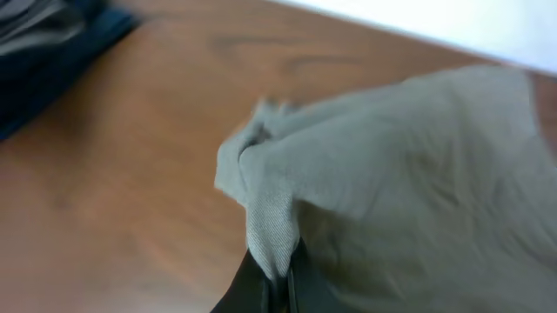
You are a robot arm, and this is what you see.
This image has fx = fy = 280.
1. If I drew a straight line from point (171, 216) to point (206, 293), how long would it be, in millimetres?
That's roughly 74 mm.
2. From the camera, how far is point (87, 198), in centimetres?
I'd say 27.0 cm.
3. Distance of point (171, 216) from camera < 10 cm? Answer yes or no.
no
